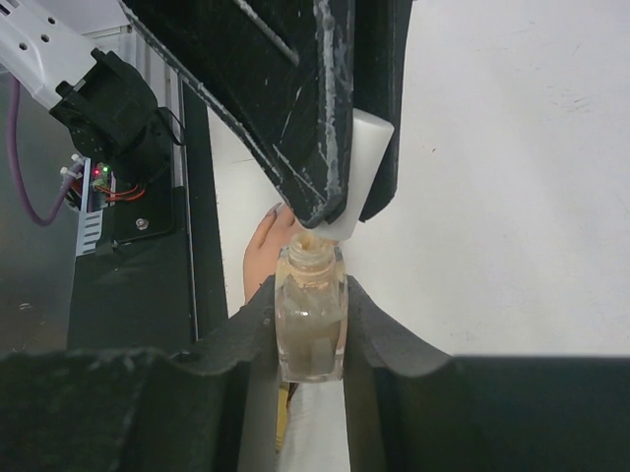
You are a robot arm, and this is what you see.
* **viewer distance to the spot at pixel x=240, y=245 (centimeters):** 42.9
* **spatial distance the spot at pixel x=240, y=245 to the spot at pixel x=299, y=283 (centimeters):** 32.8
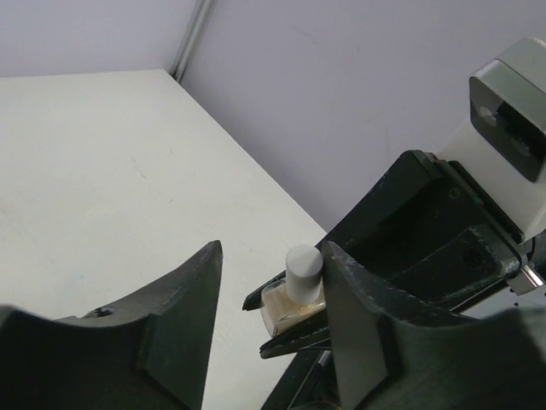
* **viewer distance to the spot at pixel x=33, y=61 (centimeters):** 58.5
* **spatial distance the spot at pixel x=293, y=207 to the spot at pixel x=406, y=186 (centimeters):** 61.1
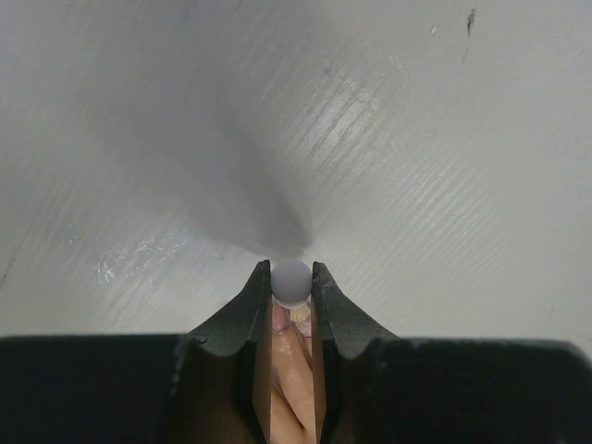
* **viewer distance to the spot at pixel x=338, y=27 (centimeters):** 11.4
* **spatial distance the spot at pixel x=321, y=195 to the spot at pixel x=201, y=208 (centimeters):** 4.7
